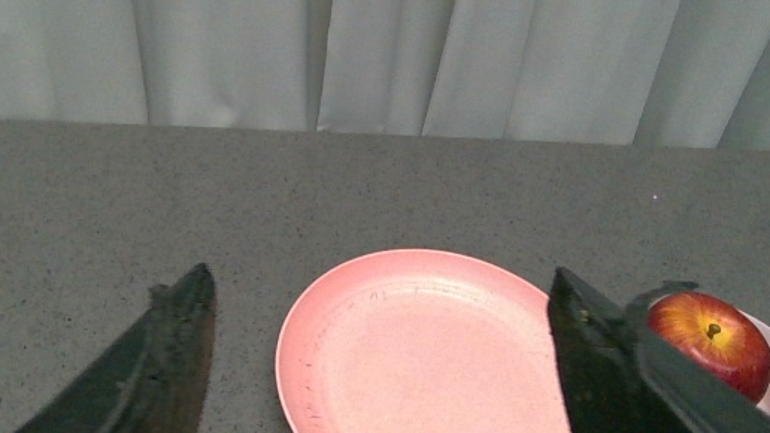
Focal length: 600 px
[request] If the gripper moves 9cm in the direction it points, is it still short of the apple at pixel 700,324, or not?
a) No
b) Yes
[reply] b
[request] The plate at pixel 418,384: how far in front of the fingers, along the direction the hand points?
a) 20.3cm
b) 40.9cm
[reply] a
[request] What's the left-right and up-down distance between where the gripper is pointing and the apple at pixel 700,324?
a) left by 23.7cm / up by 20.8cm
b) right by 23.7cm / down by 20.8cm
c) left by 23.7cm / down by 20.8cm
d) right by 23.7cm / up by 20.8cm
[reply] b
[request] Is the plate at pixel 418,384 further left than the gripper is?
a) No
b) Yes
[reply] a
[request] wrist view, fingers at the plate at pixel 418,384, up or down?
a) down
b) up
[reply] a
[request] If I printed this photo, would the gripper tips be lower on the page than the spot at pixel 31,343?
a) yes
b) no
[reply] b
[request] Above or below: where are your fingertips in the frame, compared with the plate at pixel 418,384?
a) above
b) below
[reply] a
